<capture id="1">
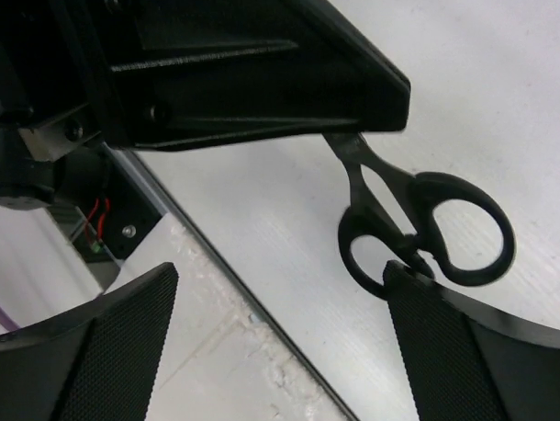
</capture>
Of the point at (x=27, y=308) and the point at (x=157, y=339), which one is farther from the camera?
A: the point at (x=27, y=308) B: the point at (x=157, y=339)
A: the point at (x=27, y=308)
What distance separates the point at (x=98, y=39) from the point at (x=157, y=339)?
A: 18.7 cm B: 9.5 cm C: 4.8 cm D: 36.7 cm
B: 9.5 cm
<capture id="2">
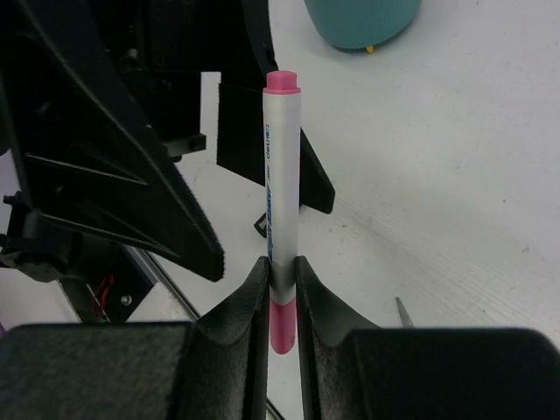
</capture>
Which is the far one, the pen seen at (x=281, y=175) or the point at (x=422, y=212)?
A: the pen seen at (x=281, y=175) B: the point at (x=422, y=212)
B: the point at (x=422, y=212)
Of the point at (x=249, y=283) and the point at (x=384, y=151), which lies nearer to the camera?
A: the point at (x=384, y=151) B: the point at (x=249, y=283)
B: the point at (x=249, y=283)
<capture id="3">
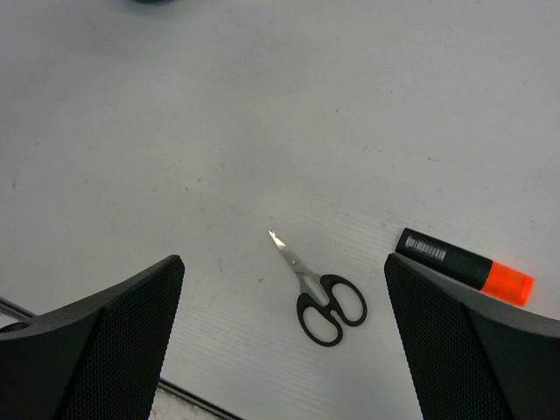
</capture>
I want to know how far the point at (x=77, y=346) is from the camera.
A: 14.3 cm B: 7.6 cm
B: 7.6 cm
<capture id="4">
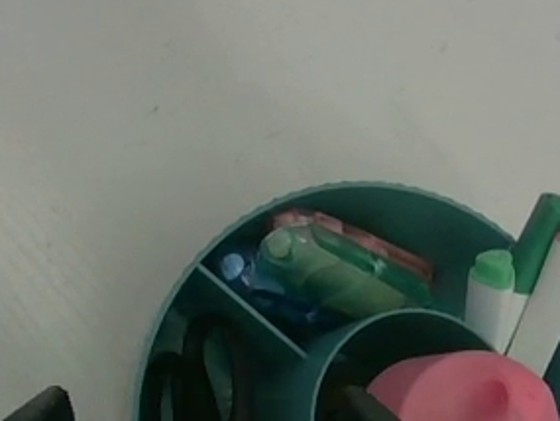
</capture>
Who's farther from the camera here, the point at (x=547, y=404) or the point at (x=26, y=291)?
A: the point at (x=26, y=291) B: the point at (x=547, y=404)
A: the point at (x=26, y=291)
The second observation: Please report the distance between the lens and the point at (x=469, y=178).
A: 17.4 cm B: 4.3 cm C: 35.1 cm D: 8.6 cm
C: 35.1 cm
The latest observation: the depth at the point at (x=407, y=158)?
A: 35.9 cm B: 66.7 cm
A: 35.9 cm
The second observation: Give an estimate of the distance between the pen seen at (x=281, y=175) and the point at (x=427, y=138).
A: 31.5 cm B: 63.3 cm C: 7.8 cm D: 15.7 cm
A: 31.5 cm
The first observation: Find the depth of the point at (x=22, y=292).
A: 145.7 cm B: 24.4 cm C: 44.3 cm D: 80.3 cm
C: 44.3 cm
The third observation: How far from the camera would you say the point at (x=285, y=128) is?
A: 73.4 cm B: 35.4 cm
B: 35.4 cm
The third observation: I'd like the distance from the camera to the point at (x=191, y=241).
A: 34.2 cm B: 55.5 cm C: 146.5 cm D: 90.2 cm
A: 34.2 cm
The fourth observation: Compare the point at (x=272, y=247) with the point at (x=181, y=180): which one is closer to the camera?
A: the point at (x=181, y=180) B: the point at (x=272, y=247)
B: the point at (x=272, y=247)
